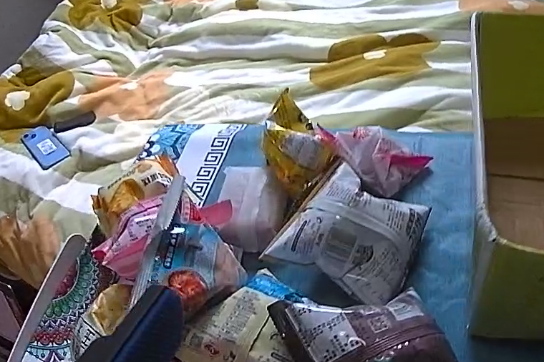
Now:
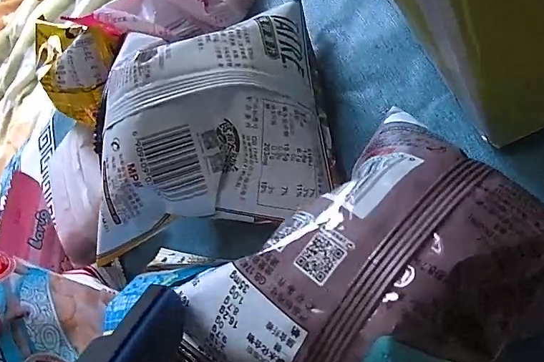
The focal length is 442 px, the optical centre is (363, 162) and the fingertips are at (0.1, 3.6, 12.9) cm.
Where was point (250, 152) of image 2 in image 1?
[372, 266]
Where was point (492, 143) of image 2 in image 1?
[468, 330]
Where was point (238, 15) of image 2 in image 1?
[397, 188]
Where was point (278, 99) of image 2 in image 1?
[397, 253]
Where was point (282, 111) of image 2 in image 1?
[396, 259]
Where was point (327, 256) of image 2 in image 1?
[381, 324]
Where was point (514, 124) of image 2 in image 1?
[481, 329]
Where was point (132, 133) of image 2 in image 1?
[332, 222]
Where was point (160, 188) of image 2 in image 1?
[325, 252]
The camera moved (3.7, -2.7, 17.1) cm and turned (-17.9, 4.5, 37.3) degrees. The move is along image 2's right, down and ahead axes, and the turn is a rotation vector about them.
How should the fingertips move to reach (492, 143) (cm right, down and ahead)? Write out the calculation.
Same point in image 1: (468, 330)
Lens distortion: too large to triangulate
Depth ~ 15.9 cm
Right of the camera ~ 4.8 cm
Down from the camera ~ -0.7 cm
From the fingertips = (right, down, depth) - fingertips = (4.8, -0.7, 15.9) - (0.1, 3.6, 12.9) = (4.7, -4.3, 3.0) cm
Would closing now pinch that exact spot? no
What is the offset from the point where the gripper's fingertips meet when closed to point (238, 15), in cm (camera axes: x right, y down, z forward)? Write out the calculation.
Same point in image 1: (397, 188)
Lens distortion: too large to triangulate
Depth ~ 21.9 cm
Right of the camera ~ -6.6 cm
Down from the camera ~ -7.9 cm
From the fingertips = (right, down, depth) - fingertips = (-6.6, -7.9, 21.9) - (0.1, 3.6, 12.9) = (-6.7, -11.5, 9.0) cm
Would closing now pinch that exact spot? no
